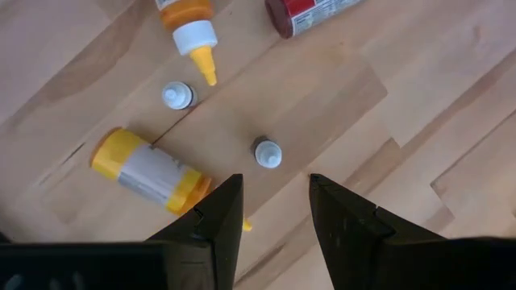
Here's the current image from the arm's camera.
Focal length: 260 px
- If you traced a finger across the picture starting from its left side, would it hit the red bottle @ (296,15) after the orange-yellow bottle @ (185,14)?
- Yes.
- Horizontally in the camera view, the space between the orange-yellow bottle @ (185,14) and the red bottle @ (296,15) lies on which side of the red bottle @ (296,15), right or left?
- Left.
